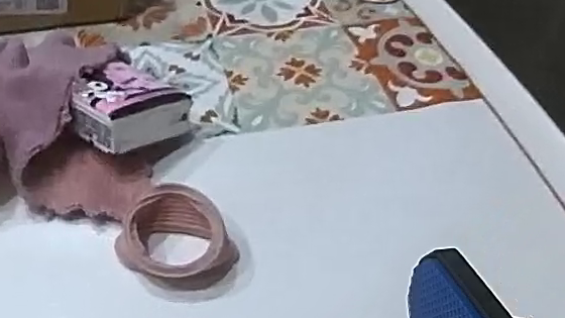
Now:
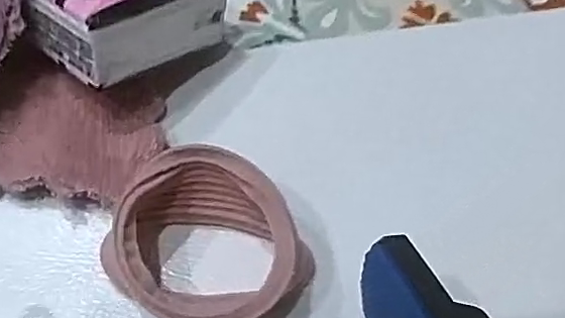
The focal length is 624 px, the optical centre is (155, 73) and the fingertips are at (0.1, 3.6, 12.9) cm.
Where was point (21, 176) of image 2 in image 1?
[67, 204]
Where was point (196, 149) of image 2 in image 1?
[171, 186]
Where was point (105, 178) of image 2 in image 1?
[116, 206]
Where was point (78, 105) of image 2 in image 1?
[99, 167]
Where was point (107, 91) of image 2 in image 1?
[118, 158]
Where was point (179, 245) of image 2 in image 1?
[160, 243]
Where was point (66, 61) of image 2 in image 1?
[94, 140]
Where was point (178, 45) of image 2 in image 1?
[161, 133]
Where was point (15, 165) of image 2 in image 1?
[62, 198]
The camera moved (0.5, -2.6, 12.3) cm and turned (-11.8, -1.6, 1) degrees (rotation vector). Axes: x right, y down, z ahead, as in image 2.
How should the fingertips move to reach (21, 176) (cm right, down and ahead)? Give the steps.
In image 1: (67, 204)
Lens distortion: small
Without the rotation = (67, 204) rotated by (11.8, 1.6, -1) degrees = (88, 75)
Shift in y = 75 − 176 = -101 px
Pixels from centre = 75 − 73 = 2 px
Depth = (focal length × move down − pixels from centre × move ahead) / shift = (624 × (-2.6) − 2 × 12.3) / (-101) = (-1622.4 − 24.6) / (-101) = -1647 / (-101) = 16.3 cm
Right of the camera = (x − centre x) × depth / focal length = (21 − 155) × 16.3 / 624 = -3.5 cm
Down from the camera = (y − centre y) × depth / focal length = (176 − 73) × 16.3 / 624 = 2.7 cm
From the fingertips = (right, down, depth) − fingertips = (-3.5, 2.7, 16.3) − (0.1, 3.6, 12.9) = (-3.6, -0.9, 3.4) cm
Between the fingers? no
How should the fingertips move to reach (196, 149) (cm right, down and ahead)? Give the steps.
In image 1: (171, 186)
Lens distortion: small
Without the rotation = (171, 186) rotated by (11.8, 1.6, -1) degrees = (189, 56)
Shift in y = 56 − 149 = -93 px
Pixels from centre = 56 − 73 = -17 px
Depth = (focal length × move down − pixels from centre × move ahead) / shift = (624 × (-2.6) − (-17) × 12.3) / (-93) = (-1622.4 − (-209.1)) / (-93) = -1413.3 / (-93) = 15.2 cm
Right of the camera = (x − centre x) × depth / focal length = (196 − 155) × 15.2 / 624 = 1.0 cm
Down from the camera = (y − centre y) × depth / focal length = (149 − 73) × 15.2 / 624 = 1.9 cm
From the fingertips = (right, down, depth) − fingertips = (1.0, 1.9, 15.2) − (0.1, 3.6, 12.9) = (0.9, -1.7, 2.3) cm
Between the fingers? no
